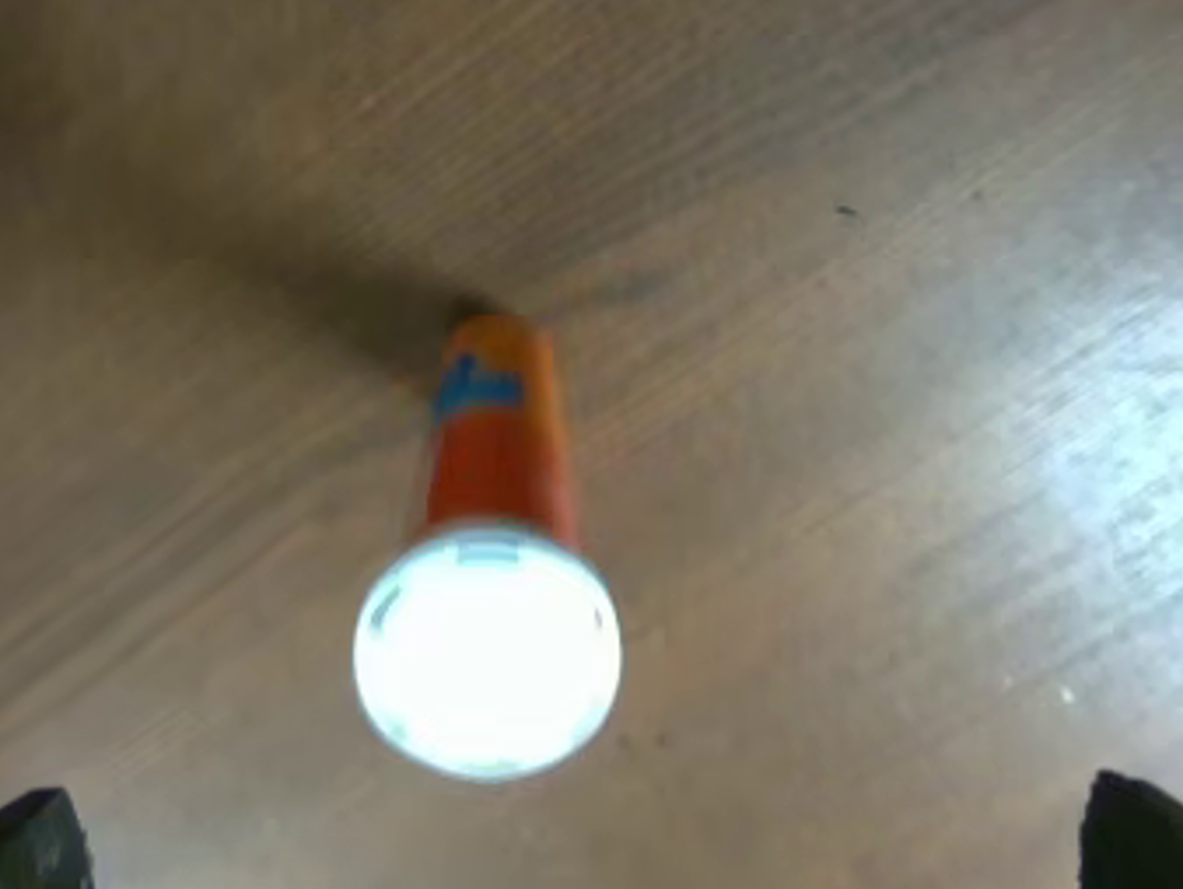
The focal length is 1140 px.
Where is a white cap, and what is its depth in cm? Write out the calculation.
Position in the image: (488, 652)
Edges: (355, 652), (617, 652)
Size in pixels = 617 - 355 = 262 px
True size ≈ 3.5 cm
Depth = focal length × true size / size in pixels = 1140 × 3.5 / 262 = 15.2 cm
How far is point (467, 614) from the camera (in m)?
0.15
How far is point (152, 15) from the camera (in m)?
0.25
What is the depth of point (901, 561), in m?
0.29
